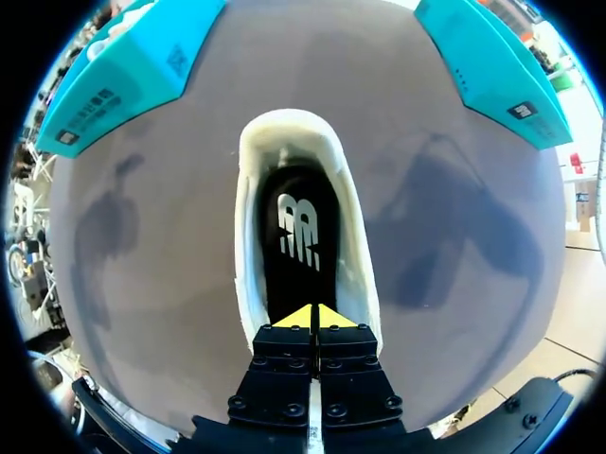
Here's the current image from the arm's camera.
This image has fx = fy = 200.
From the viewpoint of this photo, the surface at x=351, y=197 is 9.7 cm away.
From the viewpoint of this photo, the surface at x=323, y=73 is 18.3 cm away.
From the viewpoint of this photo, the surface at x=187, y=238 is 18.2 cm away.
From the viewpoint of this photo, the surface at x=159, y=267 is 18.0 cm away.
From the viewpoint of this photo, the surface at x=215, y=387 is 19.1 cm away.
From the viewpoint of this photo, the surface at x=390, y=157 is 19.4 cm away.
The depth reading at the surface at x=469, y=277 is 21.0 cm.
